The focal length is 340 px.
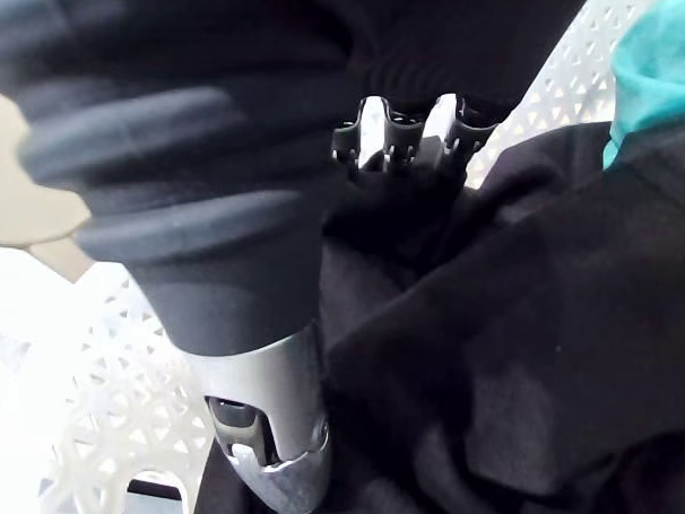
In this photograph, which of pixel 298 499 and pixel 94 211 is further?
pixel 298 499

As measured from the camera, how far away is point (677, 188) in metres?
0.117

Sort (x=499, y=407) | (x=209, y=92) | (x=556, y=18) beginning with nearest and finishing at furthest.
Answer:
(x=209, y=92) → (x=556, y=18) → (x=499, y=407)

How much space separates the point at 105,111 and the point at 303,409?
0.060 metres

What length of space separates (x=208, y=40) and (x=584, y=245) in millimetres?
130

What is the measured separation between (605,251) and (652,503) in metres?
0.080

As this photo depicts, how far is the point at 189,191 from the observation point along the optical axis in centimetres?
5.2

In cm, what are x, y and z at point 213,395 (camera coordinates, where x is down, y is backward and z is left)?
(2.7, -6.5, 2.5)

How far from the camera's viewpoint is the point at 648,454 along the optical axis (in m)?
0.107

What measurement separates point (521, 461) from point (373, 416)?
0.149 ft

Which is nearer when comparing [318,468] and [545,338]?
[318,468]

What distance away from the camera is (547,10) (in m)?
0.066

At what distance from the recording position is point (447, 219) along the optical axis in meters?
0.158

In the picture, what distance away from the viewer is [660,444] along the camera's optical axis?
0.106m

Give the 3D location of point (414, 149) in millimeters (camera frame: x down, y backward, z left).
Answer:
(-41, -133, -27)

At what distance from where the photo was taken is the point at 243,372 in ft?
0.204

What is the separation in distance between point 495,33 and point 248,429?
0.091m

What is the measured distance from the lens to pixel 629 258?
11.7 centimetres

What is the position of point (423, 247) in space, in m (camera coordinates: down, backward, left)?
(-0.004, -0.158, -0.037)

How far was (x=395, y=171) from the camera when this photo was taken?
143mm

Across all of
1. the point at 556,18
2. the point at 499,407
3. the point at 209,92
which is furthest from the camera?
the point at 499,407

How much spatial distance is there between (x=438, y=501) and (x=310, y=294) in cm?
7.6

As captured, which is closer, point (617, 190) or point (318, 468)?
point (318, 468)
